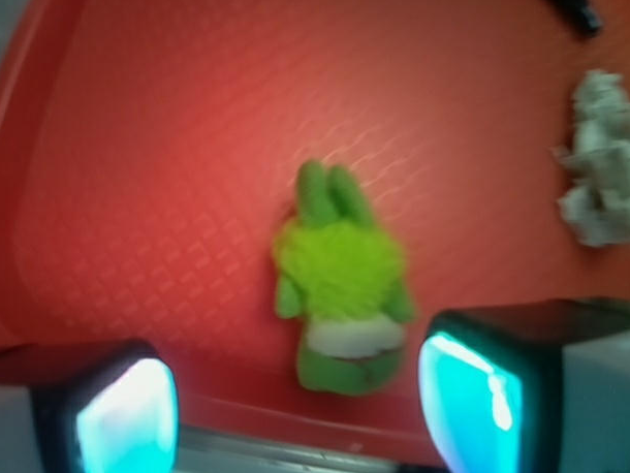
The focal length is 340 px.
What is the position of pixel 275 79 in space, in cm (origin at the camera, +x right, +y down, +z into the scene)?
(-1.6, -6.3, 13.5)

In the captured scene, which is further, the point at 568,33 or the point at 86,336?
the point at 568,33

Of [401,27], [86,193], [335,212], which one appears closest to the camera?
[335,212]

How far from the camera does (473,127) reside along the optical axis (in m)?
0.14

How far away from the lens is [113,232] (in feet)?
0.40

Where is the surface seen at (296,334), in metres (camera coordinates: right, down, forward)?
(-0.007, 0.036, 0.126)

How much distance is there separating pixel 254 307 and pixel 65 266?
0.237 ft

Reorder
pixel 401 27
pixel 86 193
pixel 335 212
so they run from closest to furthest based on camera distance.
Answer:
pixel 335 212 → pixel 86 193 → pixel 401 27

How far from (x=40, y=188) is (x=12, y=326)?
2.05 inches

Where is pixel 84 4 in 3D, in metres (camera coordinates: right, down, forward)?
(-0.097, -0.098, 0.129)

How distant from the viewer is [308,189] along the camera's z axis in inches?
3.93

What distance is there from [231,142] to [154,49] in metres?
0.05

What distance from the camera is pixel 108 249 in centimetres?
12.2

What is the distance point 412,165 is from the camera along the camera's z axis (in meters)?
0.14

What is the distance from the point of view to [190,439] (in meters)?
0.12

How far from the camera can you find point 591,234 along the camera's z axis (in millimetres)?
135

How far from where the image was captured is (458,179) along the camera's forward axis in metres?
0.14

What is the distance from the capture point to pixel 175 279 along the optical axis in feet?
0.40

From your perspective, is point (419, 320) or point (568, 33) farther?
point (568, 33)

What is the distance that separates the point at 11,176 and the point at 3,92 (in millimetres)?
31

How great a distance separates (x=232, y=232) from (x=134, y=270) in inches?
1.52

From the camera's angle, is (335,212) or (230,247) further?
(230,247)

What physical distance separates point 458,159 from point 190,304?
12.0 centimetres
